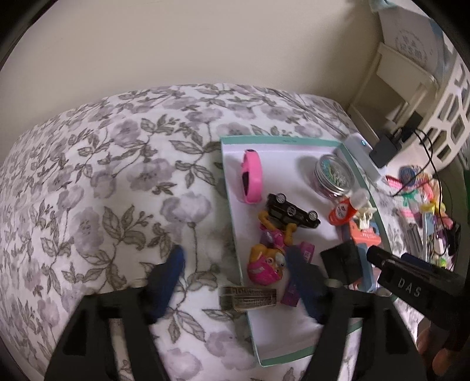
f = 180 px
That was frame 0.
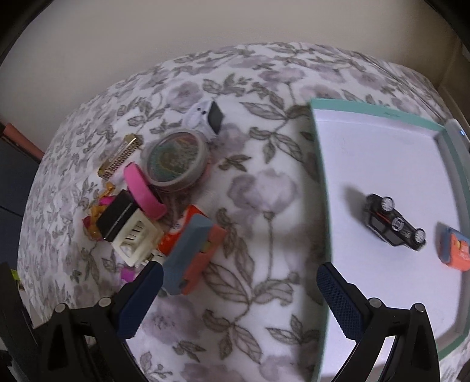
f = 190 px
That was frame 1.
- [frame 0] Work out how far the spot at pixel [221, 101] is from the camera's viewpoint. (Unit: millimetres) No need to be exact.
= 353
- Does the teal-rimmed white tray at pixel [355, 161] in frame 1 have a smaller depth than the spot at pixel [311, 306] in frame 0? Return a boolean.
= False
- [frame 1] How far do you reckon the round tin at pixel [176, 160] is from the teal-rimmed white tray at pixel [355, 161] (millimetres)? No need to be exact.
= 185
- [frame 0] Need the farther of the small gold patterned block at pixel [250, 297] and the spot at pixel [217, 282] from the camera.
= spot at pixel [217, 282]
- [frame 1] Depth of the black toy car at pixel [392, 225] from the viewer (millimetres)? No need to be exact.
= 106
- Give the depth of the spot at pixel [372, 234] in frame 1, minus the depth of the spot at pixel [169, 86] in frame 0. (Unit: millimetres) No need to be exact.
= -244
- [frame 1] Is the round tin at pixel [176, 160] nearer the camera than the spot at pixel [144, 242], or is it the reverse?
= spot at pixel [144, 242]
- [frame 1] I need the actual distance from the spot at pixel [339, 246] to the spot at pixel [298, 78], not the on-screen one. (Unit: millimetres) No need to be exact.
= 237
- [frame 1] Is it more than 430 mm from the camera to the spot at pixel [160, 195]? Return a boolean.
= False
